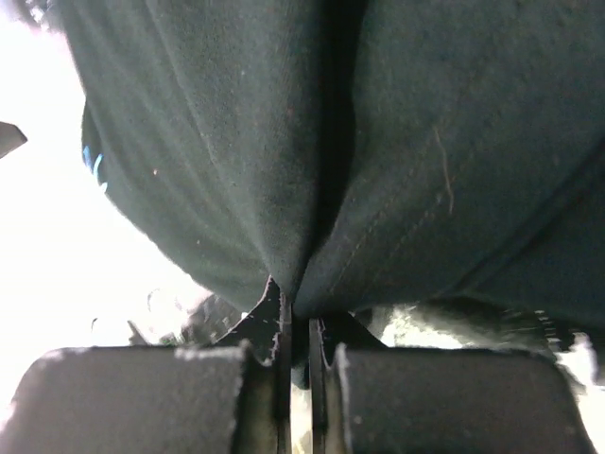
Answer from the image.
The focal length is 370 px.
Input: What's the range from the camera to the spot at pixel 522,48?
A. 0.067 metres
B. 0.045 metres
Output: A. 0.067 metres
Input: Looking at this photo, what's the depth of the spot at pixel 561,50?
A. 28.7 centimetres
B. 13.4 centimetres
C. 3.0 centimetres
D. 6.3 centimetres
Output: D. 6.3 centimetres
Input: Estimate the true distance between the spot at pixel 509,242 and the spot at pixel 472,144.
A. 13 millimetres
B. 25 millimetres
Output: B. 25 millimetres
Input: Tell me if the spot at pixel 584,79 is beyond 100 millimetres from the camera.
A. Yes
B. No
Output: B. No
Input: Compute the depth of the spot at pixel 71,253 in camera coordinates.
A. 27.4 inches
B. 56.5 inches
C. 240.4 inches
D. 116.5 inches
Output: A. 27.4 inches
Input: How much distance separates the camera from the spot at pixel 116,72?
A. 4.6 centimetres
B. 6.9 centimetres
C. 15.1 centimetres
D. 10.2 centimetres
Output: C. 15.1 centimetres
